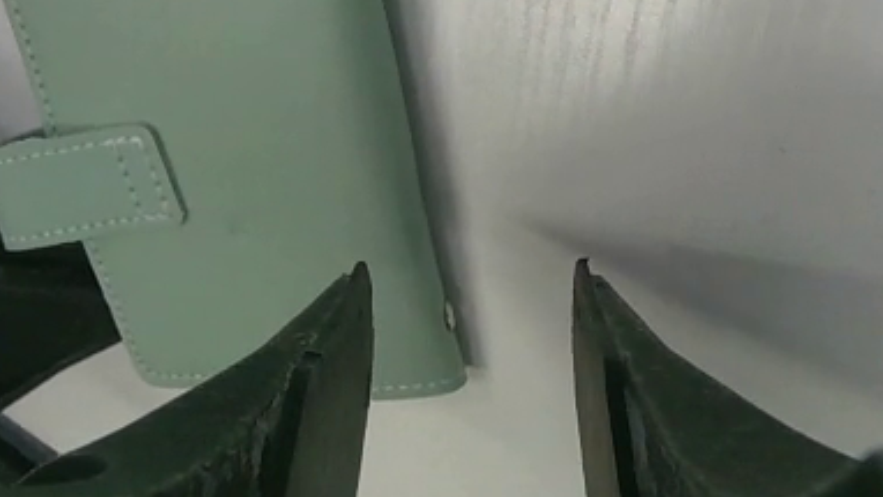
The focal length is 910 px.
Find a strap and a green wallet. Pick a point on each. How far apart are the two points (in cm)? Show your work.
Strap: pixel (98, 181), depth ≈ 17.7 cm
Green wallet: pixel (220, 151), depth ≈ 17.2 cm
Gap in the image plane ≈ 2.6 cm
Depth gap = 17.7 - 17.2 = 0.5 cm
Total distance = √(gap in the image plane² + depth gap²) = √(2.6² + 0.5²) = 2.6 cm
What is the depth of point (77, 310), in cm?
21.5
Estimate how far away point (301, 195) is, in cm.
17.3
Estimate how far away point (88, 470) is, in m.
0.074
